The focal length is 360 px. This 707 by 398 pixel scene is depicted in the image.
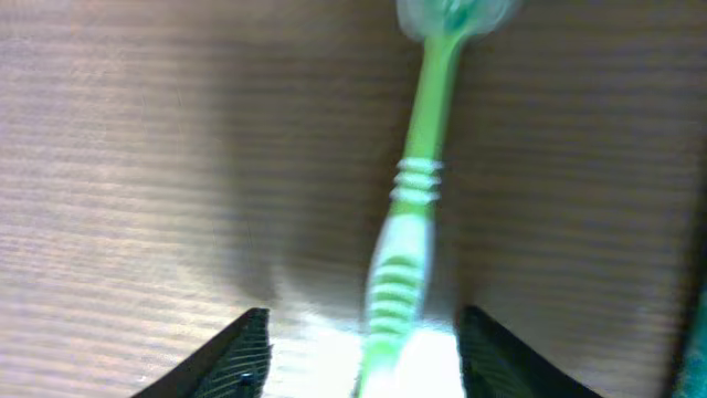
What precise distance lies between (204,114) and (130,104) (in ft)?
0.071

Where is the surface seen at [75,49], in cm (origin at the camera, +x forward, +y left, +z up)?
(9.5, 7.5, 4.0)

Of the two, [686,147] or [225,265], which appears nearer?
[686,147]

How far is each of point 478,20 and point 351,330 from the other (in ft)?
0.281

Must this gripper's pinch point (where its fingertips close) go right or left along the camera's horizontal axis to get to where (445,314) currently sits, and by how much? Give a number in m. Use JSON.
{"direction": "right", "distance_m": 0.025}

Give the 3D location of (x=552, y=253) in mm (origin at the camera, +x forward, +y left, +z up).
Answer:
(90, -49, -14)

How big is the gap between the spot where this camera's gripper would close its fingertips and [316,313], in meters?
0.014

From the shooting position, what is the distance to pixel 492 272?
0.093 metres

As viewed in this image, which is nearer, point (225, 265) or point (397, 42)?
point (397, 42)

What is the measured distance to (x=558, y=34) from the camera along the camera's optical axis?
7.7cm

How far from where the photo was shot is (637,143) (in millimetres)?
80

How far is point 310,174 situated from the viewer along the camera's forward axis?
3.68 inches

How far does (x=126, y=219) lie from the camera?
0.105 metres

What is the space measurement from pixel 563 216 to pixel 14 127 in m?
0.153

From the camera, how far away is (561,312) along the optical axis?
0.305ft

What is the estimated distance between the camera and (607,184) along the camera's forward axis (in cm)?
8.4

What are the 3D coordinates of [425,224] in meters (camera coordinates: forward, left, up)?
(0.087, -0.017, -0.006)

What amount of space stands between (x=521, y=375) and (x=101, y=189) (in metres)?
0.117

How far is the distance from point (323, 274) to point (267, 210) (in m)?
0.023

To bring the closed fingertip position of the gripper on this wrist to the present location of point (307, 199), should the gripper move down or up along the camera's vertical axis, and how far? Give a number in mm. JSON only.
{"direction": "up", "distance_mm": 34}

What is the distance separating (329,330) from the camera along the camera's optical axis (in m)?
0.104

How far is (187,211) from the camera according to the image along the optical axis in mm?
102

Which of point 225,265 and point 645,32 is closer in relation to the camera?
point 645,32

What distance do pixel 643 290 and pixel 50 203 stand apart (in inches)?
6.60

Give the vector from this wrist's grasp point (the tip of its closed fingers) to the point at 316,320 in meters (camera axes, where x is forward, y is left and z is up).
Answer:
(0.009, 0.011, -0.001)
